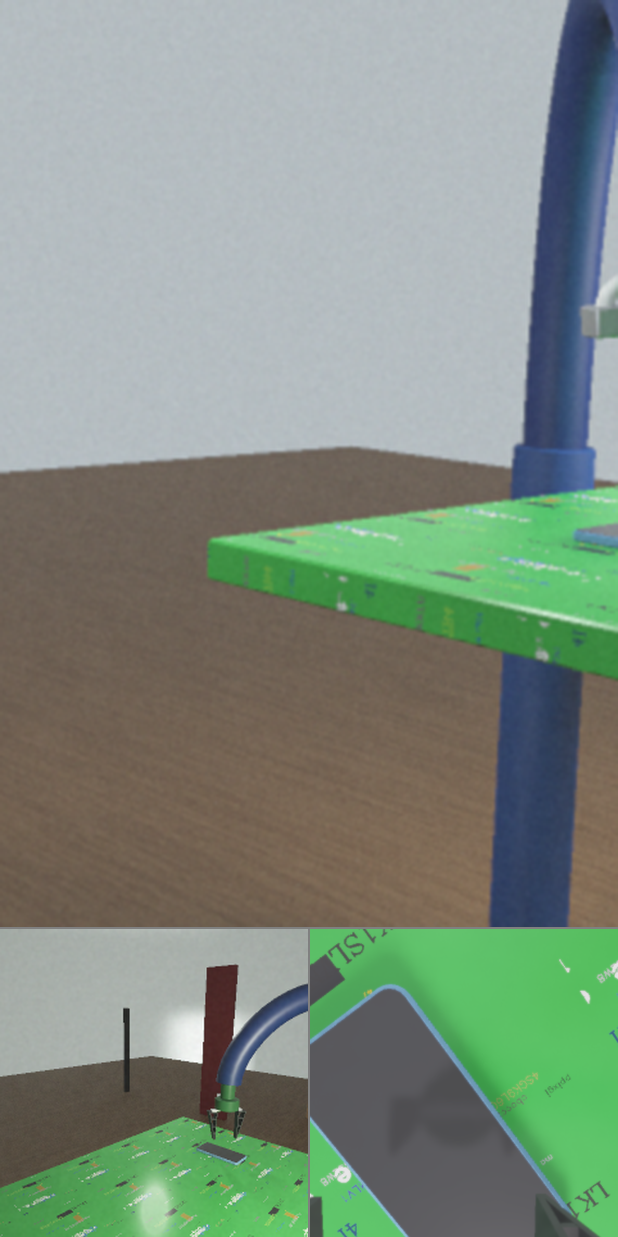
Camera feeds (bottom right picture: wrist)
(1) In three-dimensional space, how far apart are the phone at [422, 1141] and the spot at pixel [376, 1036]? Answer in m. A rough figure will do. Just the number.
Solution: 0.05
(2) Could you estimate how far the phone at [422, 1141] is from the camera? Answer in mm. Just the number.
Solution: 145
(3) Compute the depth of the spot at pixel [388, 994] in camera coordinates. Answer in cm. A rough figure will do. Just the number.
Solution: 14
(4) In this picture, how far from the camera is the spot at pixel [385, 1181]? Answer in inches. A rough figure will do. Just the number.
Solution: 6
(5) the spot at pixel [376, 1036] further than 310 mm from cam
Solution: no
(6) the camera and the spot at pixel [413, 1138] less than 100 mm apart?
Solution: no
